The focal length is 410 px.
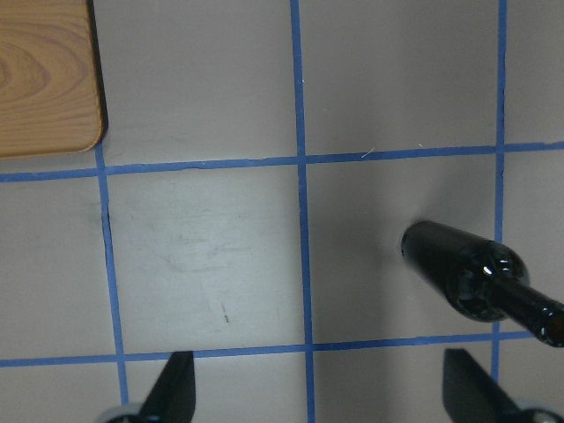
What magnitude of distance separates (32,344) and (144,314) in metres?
0.149

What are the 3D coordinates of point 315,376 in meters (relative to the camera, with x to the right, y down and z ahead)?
(0.038, 0.214, 0.526)

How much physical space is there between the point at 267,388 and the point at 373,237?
0.238 metres

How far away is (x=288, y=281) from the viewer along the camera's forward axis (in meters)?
0.509

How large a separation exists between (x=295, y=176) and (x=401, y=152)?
0.428 feet

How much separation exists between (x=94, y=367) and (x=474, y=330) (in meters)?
0.488

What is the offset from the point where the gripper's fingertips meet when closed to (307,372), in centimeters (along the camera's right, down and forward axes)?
(1.5, 15.0, 36.4)

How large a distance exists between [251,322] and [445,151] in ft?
1.047

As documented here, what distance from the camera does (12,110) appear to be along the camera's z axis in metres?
0.475

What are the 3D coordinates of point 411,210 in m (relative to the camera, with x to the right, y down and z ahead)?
(0.154, -0.001, 0.500)

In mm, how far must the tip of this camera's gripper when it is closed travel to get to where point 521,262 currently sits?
257

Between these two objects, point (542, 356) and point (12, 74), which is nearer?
point (12, 74)

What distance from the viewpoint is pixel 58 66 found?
1.539ft

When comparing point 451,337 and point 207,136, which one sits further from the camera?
point 451,337

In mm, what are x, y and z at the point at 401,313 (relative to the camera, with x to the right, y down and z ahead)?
(146, 130, 517)

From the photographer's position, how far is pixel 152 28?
46.8 cm

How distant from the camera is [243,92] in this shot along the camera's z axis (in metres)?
0.479

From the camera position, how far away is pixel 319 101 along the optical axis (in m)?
0.481

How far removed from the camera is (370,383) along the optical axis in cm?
52.8

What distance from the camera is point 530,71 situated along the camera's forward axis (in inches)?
18.89

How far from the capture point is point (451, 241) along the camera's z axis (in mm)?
393

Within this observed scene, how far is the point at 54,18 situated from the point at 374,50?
1.209ft

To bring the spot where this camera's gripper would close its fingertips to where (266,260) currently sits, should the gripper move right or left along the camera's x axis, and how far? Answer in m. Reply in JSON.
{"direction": "left", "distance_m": 0.036}

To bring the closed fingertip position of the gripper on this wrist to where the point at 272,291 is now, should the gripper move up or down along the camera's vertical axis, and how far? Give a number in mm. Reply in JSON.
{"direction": "down", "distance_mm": 42}

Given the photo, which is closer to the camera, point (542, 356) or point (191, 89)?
point (191, 89)
